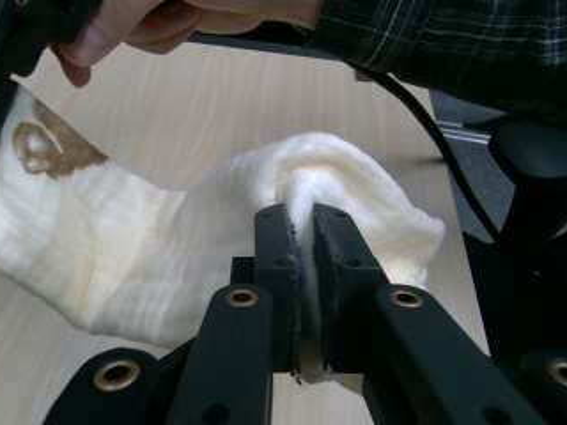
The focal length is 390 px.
1. How much deeper does point [25, 378] sit in the image than point [16, 202]?
[A] 11 centimetres [B] 7 centimetres
A
2. Depth estimate for point [57, 270], please.
[A] 16 centimetres [B] 5 centimetres [C] 9 centimetres
A
3. Say the depth of point [149, 312].
[A] 15 centimetres [B] 10 centimetres
A
4. is point [413, 160] closer than 30 centimetres to the camera
[A] Yes [B] No
B
5. Does the gap between the lens and point [121, 27] exceed 30 centimetres?
[A] Yes [B] No
B
6. how far is it point [57, 270] to point [149, 312]
[A] 13 centimetres [B] 2 centimetres [C] 4 centimetres [D] 8 centimetres
C
7. Camera-to-point [11, 153] range?
[A] 28 centimetres [B] 53 centimetres [C] 15 centimetres [D] 101 centimetres
C
